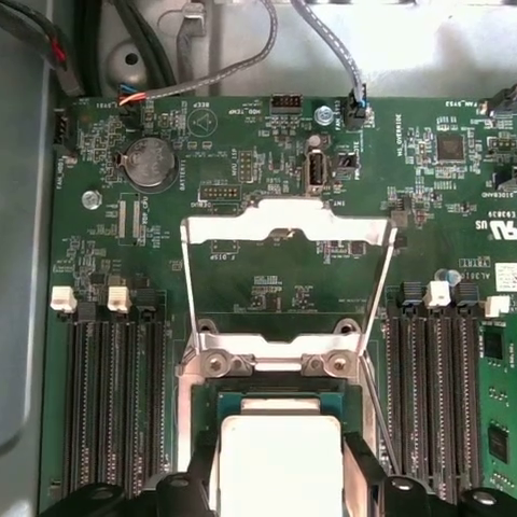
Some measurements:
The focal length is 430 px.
**Find the true width of the chip at [449, 142]. Give it in centimetres. No need to be exact.**
It's about 1 centimetre across.

**Guess how far the chip at [449, 142] is from the lens. Give it in centimetres. No need to be exact.**
Maybe 17 centimetres.

